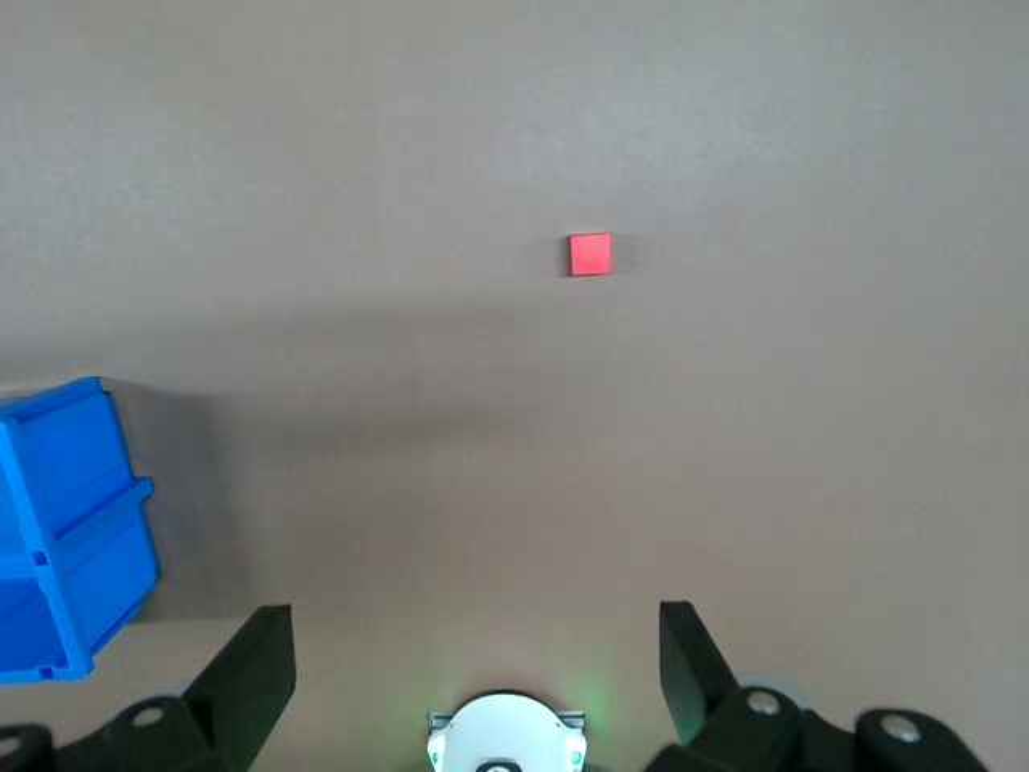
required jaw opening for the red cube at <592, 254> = 3.9 cm
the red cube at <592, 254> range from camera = 55.7 cm
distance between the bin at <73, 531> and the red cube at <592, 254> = 52.7 cm
